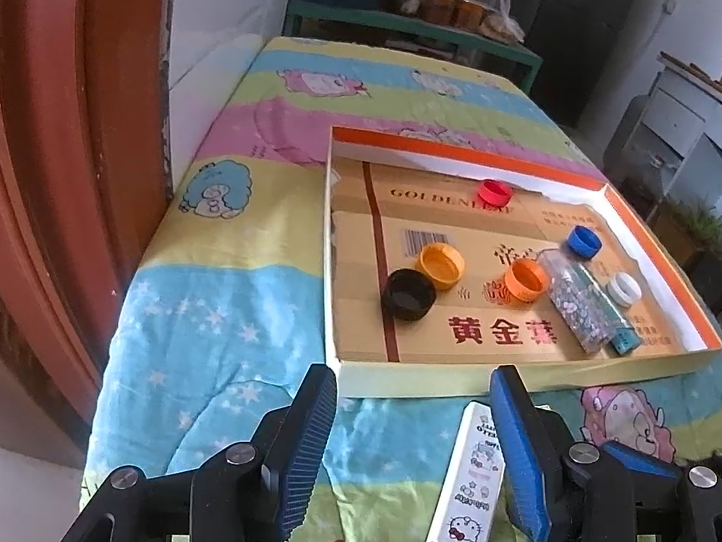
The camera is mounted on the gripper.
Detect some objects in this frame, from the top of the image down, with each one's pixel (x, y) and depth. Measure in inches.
red bottle cap: [494, 193], 13.8 in
shallow cardboard box: [387, 194], 12.6 in
blue bottle cap: [581, 240], 13.7 in
orange bottle cap: [441, 263], 10.5 in
orange bottle cap: [525, 279], 11.2 in
white bottle cap: [622, 288], 12.5 in
black bottle cap: [407, 294], 9.3 in
clear plastic bottle: [580, 298], 10.4 in

